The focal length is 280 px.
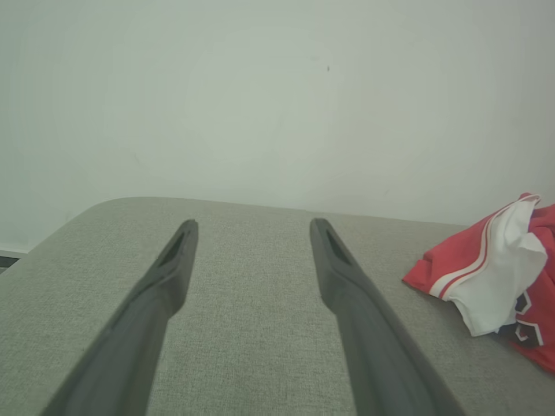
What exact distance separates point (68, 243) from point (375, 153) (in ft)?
1.95

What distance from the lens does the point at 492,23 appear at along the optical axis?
0.55 metres

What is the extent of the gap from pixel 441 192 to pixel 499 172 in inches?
5.17

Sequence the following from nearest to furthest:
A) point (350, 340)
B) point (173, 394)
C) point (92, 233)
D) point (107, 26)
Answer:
point (350, 340) → point (173, 394) → point (92, 233) → point (107, 26)

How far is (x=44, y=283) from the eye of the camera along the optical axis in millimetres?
267

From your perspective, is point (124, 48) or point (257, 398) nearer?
point (257, 398)

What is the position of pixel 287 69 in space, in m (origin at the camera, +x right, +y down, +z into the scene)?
(0.019, -0.274, 0.560)

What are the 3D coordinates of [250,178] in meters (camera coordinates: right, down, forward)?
(-0.062, -0.068, 0.636)

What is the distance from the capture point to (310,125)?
0.60 m

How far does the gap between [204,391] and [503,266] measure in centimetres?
26.7

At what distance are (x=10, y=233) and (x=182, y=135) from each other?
564mm

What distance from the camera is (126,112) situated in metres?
0.57

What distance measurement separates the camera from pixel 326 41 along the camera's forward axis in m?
0.55

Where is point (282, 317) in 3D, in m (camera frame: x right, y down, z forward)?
(0.005, 0.104, 0.259)

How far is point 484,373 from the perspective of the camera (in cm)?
23.7

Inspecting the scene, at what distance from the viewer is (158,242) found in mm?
346

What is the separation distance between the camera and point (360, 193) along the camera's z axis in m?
0.67

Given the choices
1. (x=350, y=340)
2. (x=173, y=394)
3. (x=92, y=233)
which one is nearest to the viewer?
(x=350, y=340)

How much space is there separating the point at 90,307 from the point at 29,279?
0.336 feet

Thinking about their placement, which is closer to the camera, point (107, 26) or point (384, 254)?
point (384, 254)

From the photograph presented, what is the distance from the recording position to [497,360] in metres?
0.25

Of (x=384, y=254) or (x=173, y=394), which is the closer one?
(x=173, y=394)

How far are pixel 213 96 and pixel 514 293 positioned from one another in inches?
21.94
